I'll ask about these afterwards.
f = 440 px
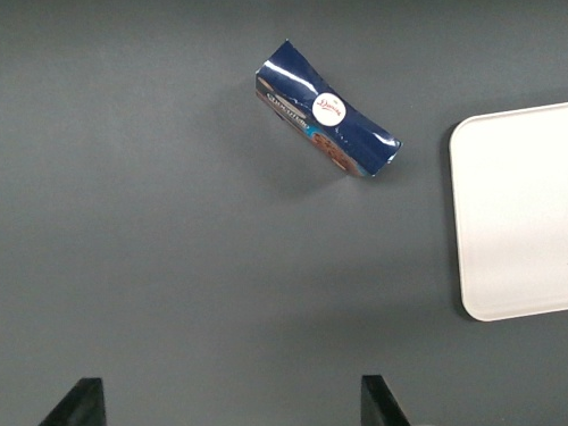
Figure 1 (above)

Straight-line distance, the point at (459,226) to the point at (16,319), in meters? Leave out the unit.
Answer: 0.575
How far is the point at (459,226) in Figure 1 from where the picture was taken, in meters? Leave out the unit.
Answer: 0.550
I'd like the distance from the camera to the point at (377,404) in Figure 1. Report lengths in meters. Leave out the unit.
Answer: 0.124
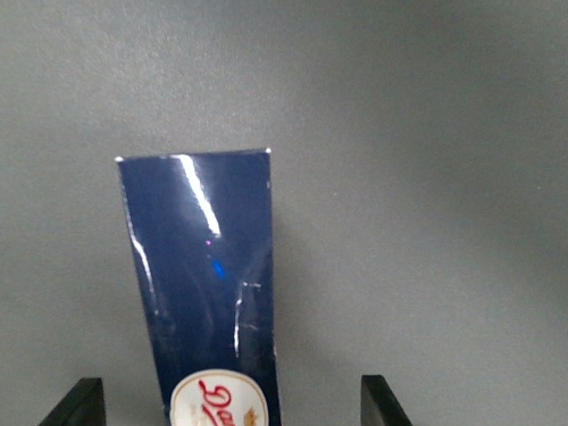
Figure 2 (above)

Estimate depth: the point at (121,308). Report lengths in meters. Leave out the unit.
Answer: 0.196
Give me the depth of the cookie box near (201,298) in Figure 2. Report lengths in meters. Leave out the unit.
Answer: 0.117
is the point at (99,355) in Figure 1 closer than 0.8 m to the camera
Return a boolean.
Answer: true
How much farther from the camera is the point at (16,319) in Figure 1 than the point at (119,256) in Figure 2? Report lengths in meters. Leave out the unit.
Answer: 0.351
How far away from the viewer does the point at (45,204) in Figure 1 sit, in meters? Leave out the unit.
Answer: 0.535
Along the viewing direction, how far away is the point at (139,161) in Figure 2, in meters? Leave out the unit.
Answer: 0.113
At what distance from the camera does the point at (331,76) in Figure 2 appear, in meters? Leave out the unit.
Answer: 0.217
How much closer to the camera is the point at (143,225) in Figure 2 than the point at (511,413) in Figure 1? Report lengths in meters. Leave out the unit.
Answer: 0.489
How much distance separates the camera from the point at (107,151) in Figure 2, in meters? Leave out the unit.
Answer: 0.195
